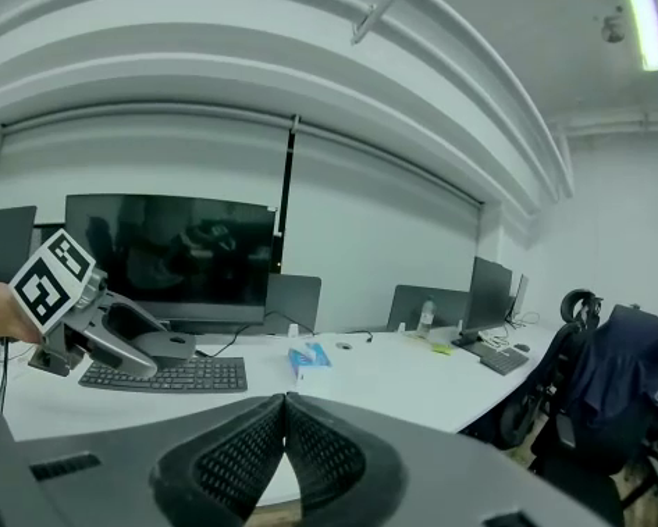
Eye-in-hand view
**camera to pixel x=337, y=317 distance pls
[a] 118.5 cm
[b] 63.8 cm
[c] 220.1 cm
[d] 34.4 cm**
a

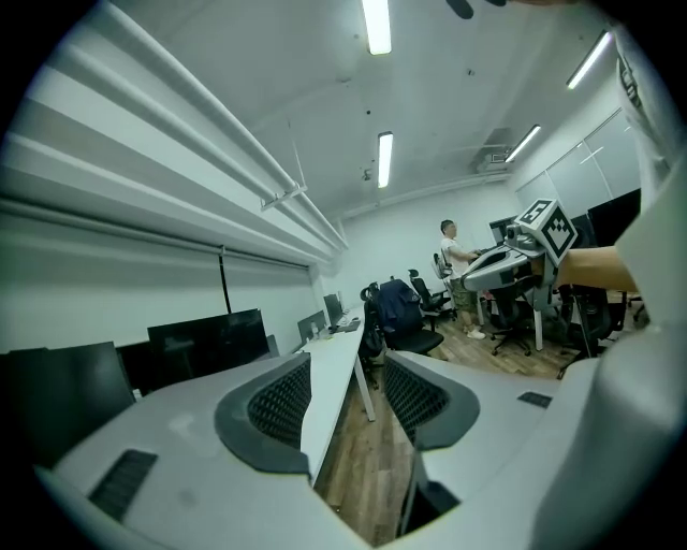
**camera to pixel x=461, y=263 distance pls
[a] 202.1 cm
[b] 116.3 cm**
a

